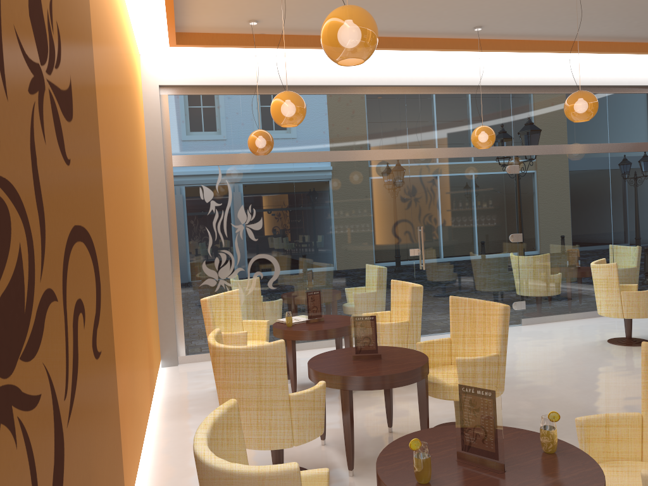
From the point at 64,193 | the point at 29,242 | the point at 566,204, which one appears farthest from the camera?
the point at 566,204

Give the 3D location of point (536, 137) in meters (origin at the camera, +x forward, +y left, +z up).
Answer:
(8.27, -3.13, 1.56)

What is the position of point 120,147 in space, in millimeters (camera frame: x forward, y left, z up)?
(4022, 1458, 683)

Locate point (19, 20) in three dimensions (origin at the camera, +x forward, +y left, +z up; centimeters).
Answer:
(161, 87, 64)

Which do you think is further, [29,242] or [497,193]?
[497,193]

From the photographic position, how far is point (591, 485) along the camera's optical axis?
2.04 metres

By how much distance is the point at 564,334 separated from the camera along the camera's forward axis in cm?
754

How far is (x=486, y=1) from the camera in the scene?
20.2 ft

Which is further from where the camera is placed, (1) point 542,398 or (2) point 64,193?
(1) point 542,398

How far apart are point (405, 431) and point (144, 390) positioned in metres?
2.14

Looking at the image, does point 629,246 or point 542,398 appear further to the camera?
point 629,246

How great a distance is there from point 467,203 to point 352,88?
230 cm

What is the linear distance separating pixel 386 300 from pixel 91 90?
556 cm

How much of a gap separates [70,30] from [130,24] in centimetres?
372

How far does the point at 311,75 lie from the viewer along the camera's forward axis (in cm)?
737

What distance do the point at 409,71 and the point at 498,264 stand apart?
303 cm

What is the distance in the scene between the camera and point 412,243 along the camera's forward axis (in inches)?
309

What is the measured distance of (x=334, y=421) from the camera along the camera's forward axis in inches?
187

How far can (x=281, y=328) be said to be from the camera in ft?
18.0

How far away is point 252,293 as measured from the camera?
24.1 feet

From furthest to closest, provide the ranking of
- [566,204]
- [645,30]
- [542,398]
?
[566,204], [645,30], [542,398]

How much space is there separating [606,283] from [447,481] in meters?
5.45

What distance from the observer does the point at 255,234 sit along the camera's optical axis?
7.33m
